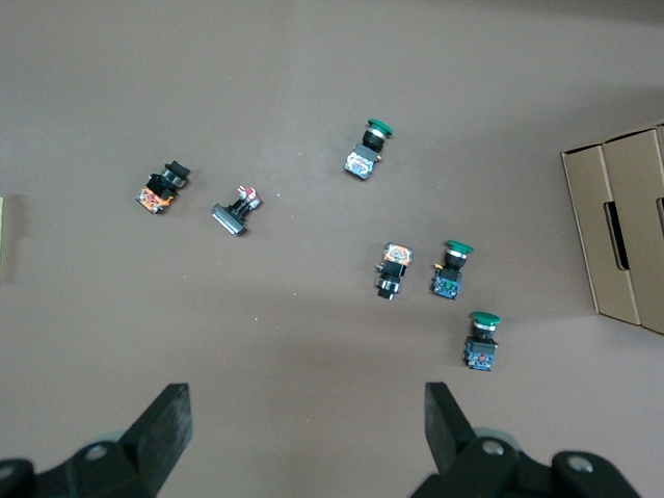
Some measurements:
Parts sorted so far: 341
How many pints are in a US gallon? There are 8 US pints in a US gallon.
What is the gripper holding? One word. Nothing
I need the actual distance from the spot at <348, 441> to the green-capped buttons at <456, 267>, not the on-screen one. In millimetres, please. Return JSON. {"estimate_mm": 306}
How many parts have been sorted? 341 parts
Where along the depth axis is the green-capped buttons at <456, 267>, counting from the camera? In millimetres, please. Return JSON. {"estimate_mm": 568}
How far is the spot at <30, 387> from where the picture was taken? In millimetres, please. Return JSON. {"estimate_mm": 605}
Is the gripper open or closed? The gripper is open, with its two jaws spread well apart.
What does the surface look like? It is a plain grey surface with a few tiny pale specks.
